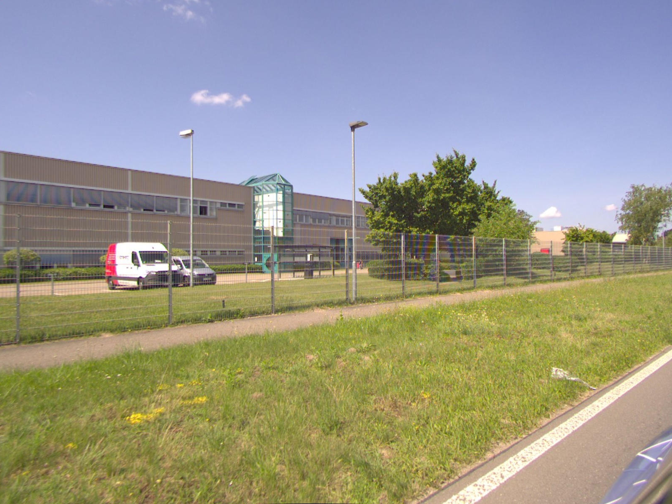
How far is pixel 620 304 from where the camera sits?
39.5 feet

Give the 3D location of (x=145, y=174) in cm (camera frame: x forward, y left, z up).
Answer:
(4060, 1905, 738)

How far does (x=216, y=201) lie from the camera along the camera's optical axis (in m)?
46.8

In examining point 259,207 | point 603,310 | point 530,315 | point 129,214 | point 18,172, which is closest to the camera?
point 530,315

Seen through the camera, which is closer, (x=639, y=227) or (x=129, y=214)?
(x=129, y=214)

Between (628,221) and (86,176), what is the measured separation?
5350 centimetres

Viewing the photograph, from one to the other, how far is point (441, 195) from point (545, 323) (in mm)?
18692

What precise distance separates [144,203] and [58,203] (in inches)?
297

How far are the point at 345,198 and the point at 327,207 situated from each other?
4.31 meters

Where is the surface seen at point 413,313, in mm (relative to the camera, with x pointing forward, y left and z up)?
(8973, -1629, -1268)

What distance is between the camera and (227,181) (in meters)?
47.8

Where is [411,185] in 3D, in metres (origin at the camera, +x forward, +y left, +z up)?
(28.14, -5.03, 4.26)

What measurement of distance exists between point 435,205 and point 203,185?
28329 millimetres

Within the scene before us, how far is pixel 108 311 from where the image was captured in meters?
8.58

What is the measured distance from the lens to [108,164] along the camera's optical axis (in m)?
38.0

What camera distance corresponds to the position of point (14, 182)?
32552 millimetres

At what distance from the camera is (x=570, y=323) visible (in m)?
8.96

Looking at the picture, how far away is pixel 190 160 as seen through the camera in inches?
824

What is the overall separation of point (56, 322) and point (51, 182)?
1325 inches

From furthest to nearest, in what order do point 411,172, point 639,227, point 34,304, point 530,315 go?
point 639,227, point 411,172, point 530,315, point 34,304

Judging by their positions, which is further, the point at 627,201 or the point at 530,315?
the point at 627,201

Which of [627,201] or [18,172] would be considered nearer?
[18,172]

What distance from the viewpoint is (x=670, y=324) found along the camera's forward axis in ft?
25.5
